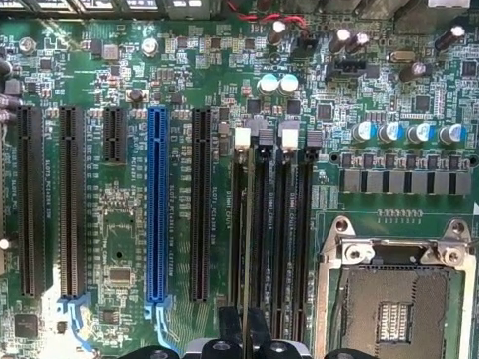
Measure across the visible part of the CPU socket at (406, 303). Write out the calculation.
Actual span ≈ 7.7 cm
Opposite edges: (316, 301), (473, 306)
Span in pixels = √((473 − 316)² + (306 − 301)²) = 157 px
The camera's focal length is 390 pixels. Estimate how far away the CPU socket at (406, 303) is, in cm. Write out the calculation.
Distance = focal length × actual span ÷ span in pixels = 390 × 7.7 ÷ 157 = 19.1 cm
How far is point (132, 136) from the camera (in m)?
0.183
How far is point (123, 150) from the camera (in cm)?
17.9
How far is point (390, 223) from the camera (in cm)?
18.4
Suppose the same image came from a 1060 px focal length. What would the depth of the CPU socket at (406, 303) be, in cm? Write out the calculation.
Distance = focal length × actual span ÷ span in pixels = 1060 × 7.7 ÷ 157 = 52.0 cm
